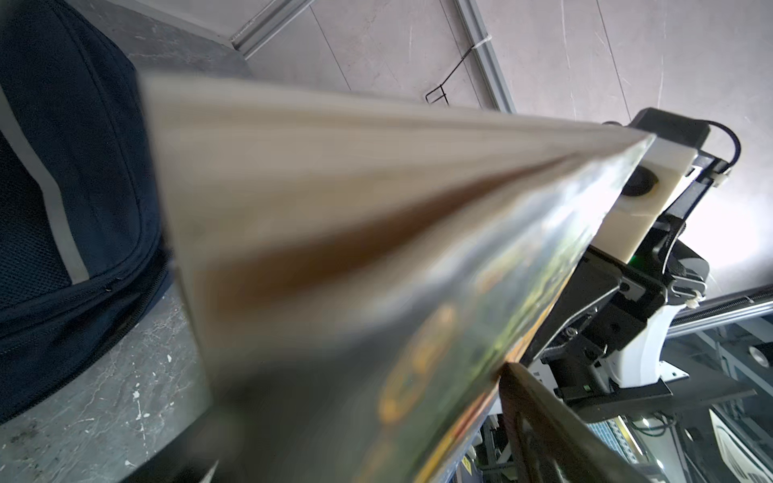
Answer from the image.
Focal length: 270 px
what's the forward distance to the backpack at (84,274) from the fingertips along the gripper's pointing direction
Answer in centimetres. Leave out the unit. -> 9.6
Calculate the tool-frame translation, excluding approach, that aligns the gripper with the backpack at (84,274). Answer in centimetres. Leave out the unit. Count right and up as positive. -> [-21.3, -2.2]
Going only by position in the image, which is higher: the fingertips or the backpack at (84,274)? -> the backpack at (84,274)
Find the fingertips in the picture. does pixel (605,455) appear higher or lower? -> lower
